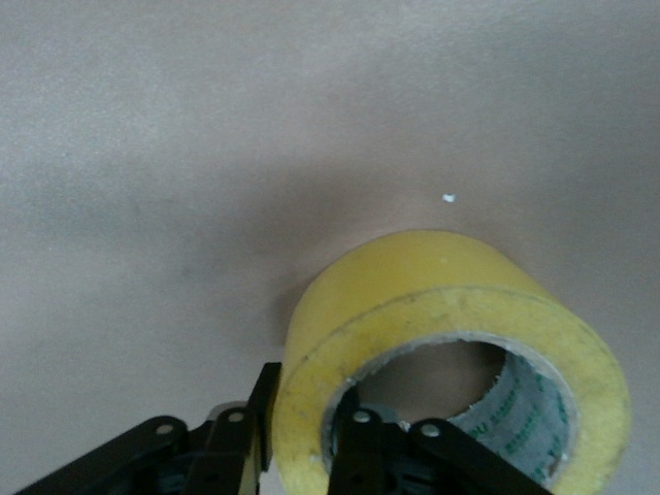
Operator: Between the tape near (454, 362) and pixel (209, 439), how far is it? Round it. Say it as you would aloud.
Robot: ten centimetres
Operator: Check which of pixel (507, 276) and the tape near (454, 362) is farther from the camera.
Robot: the tape near (454, 362)
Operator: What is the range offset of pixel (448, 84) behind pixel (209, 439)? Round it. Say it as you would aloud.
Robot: two centimetres
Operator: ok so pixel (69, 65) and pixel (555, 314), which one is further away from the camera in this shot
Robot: pixel (69, 65)
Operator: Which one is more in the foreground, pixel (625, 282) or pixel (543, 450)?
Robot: pixel (543, 450)
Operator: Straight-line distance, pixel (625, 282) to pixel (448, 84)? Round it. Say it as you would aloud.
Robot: ten centimetres
